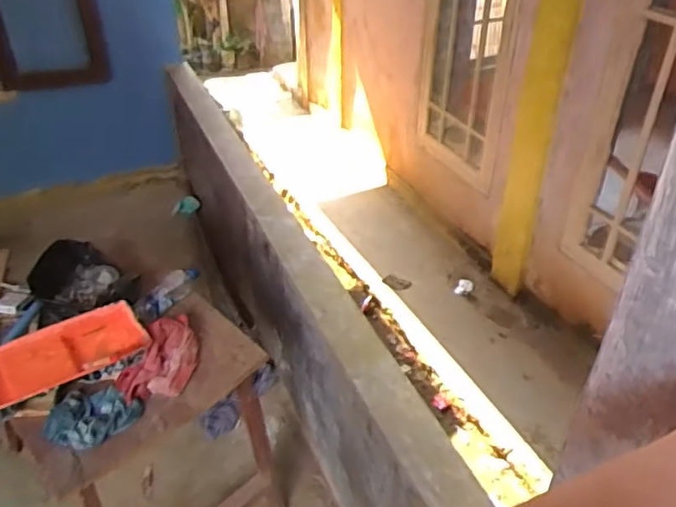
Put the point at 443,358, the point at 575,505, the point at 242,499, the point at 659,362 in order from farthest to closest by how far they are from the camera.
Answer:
the point at 443,358, the point at 242,499, the point at 659,362, the point at 575,505

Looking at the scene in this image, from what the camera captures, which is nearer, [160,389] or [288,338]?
[160,389]

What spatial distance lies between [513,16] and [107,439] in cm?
239.3

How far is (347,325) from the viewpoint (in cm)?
139.2

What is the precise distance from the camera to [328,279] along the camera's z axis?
1540 millimetres

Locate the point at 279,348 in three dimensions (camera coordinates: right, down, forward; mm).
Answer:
(-180, 294, 1890)

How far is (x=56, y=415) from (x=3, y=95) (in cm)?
182.0

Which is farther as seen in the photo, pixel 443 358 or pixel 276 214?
pixel 443 358

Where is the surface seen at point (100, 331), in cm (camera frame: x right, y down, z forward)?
(-50.2, 16.5, 129.8)

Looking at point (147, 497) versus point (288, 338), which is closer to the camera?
point (147, 497)

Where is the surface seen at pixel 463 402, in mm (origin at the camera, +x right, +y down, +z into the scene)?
(549, 654, 2694)

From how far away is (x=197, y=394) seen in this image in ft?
4.225

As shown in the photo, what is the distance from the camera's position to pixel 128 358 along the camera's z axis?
1247mm

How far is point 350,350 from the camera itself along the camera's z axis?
1.306m

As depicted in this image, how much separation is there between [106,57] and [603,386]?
8.636 feet

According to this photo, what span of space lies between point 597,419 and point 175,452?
1.491m

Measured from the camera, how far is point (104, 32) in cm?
253.8

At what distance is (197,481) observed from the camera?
5.625 ft

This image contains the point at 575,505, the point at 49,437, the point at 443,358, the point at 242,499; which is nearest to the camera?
the point at 575,505

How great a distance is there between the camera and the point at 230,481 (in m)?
1.717

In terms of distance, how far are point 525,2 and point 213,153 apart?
59.13 inches

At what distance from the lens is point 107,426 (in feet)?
3.793

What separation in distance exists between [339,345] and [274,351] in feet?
2.060
